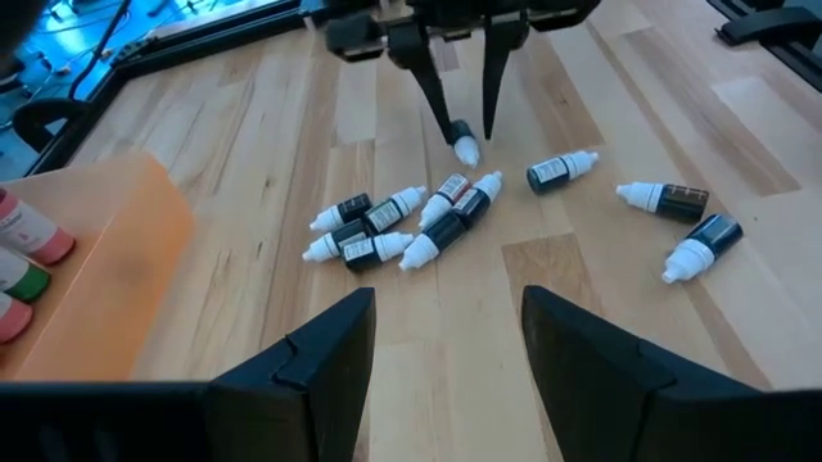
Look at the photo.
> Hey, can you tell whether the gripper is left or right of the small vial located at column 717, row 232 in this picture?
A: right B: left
B: left
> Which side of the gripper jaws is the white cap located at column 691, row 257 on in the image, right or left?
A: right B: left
A: right
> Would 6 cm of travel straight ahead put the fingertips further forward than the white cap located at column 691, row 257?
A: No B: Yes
A: No
